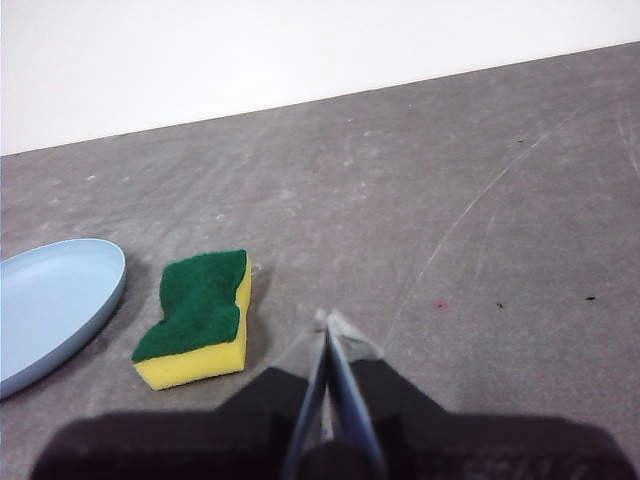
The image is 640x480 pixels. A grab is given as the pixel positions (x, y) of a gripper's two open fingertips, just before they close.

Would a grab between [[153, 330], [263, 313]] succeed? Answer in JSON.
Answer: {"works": true}

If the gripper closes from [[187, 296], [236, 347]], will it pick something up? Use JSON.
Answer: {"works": false, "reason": "too_narrow"}

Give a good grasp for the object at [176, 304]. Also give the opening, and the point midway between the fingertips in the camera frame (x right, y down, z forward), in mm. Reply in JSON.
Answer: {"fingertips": [[160, 315], [257, 301]], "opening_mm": 78, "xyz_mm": [-90, 53, 339]}

